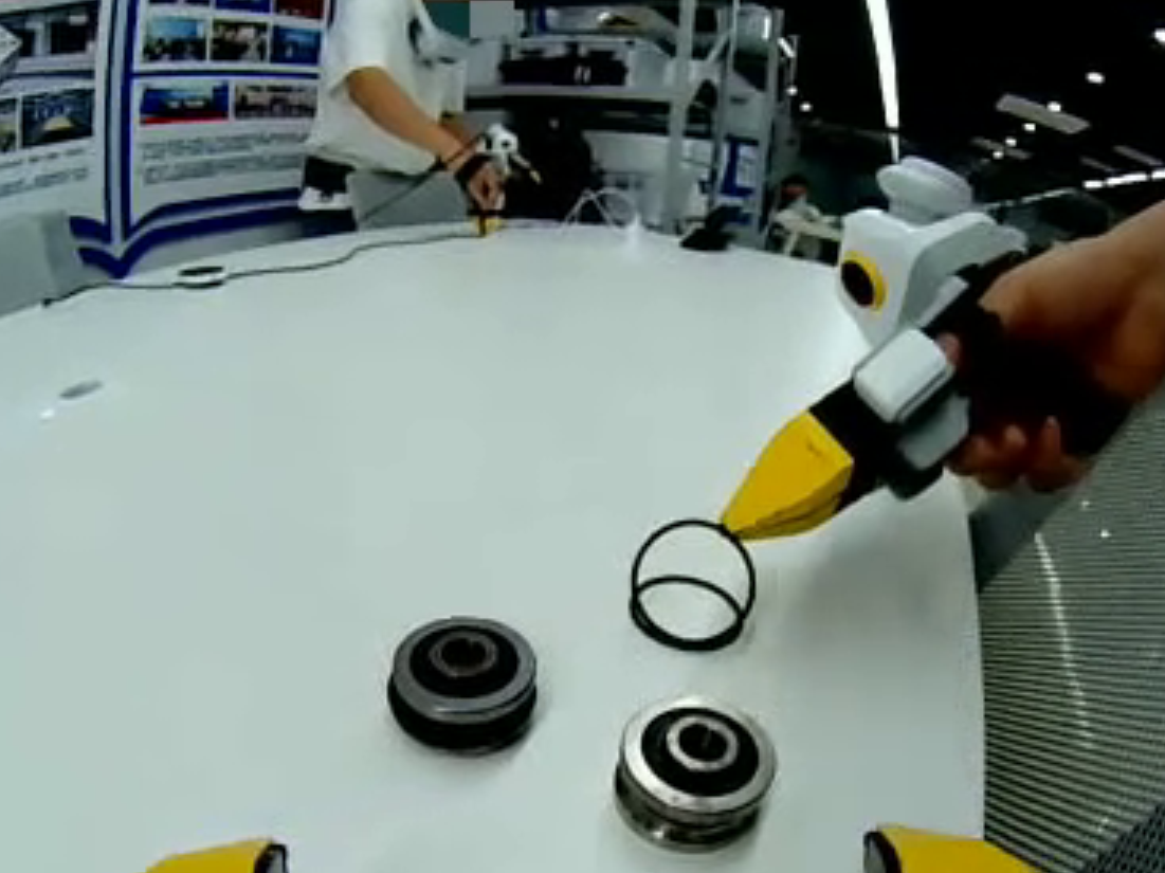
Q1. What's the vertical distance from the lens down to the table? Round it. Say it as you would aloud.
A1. Fifteen centimetres

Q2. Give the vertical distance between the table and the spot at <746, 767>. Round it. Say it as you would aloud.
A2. Two centimetres

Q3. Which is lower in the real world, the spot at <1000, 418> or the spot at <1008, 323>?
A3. The spot at <1000, 418>

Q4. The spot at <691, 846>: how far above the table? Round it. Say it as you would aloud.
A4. Zero centimetres

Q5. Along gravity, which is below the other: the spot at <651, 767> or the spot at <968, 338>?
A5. The spot at <651, 767>

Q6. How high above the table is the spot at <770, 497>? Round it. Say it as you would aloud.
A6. Five centimetres

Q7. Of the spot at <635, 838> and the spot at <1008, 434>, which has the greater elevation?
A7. The spot at <1008, 434>

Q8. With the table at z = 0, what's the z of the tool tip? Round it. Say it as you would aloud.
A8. Four centimetres

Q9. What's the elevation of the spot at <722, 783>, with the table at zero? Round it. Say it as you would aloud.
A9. Two centimetres

